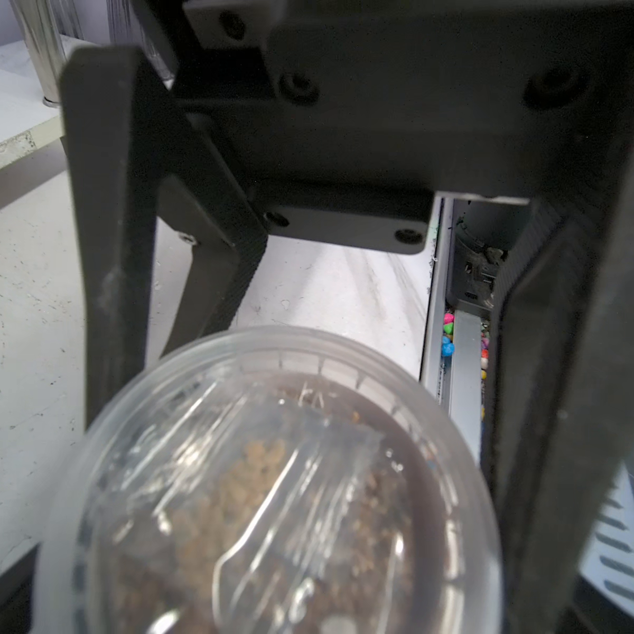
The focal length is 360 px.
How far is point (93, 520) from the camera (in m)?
0.06
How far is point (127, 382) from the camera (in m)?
0.07
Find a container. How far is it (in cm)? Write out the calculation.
Location: (273, 496)
Opposite edges: (63, 480), (483, 480)
Apparent size = 483 - 63 = 420 px
Physical size ≈ 6.6 cm
Depth = focal length × physical size / apparent size = 360 × 6.6 / 420 = 5.7 cm
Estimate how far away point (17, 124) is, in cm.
28.7
